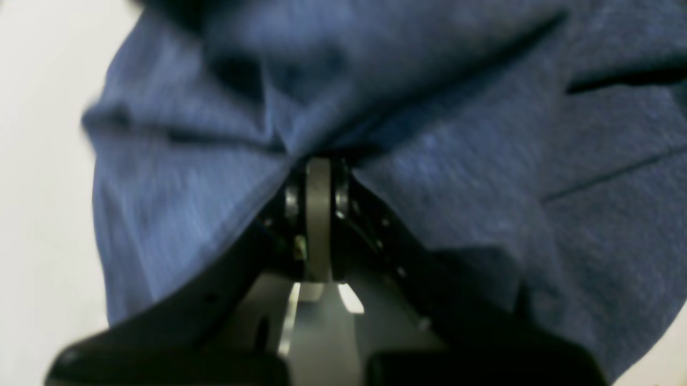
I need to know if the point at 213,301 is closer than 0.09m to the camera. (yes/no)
yes
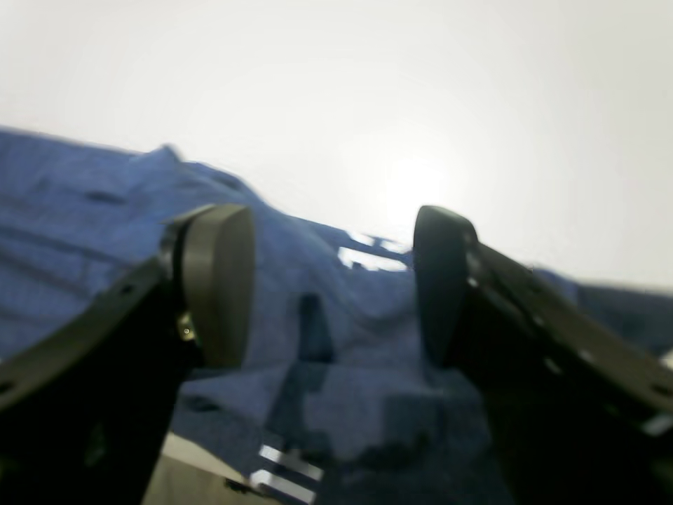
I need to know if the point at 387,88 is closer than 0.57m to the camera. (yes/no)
yes
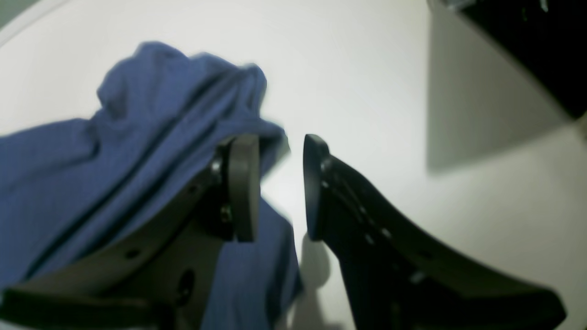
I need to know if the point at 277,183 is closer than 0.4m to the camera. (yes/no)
yes
